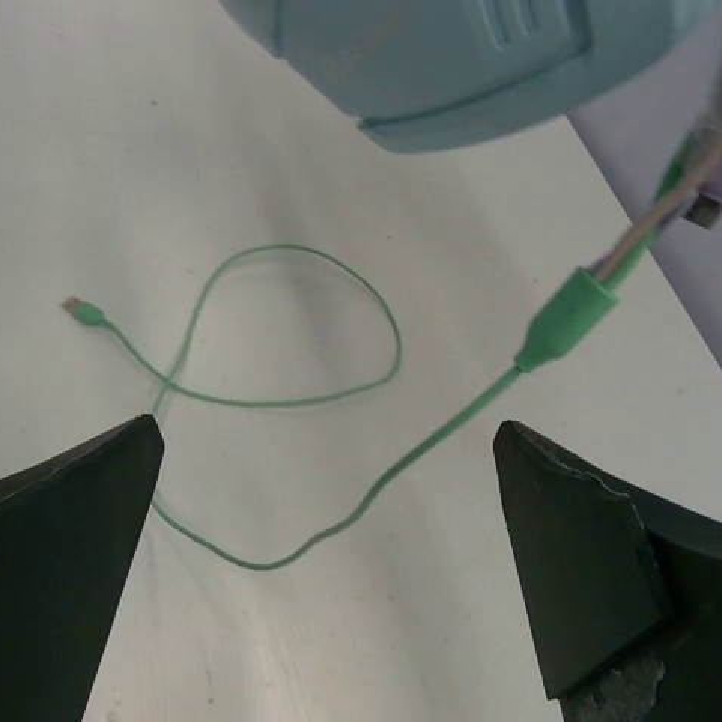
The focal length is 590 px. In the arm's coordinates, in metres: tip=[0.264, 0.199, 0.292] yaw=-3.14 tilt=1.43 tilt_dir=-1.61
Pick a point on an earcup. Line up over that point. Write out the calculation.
Earcup: at (471, 62)
Going straight down, the gripper lands at: (223, 605)
Error right in the image ≈ 0.021 m
Error up in the image ≈ 0.078 m
Image right, in the arm's axes = (cos(yaw), sin(yaw)) = (cos(-3.14), sin(-3.14)) = (-1.000, -0.002)
Image up, in the arm's axes = (-sin(yaw), cos(yaw)) = (0.002, -1.000)
Move = error right × image right + error up × image up = 0.021 × (-1.000, -0.002) + 0.078 × (0.002, -1.000) = (-0.021, -0.078) m
Target = tip + move = (0.264, 0.199) + (-0.021, -0.078) = (0.243, 0.121) m
Length of the move = √((-0.021)² + (-0.078)²) = 0.081 m
Lined up before moving (within 0.02 m)? 0.081 ≥ 0.02, so no
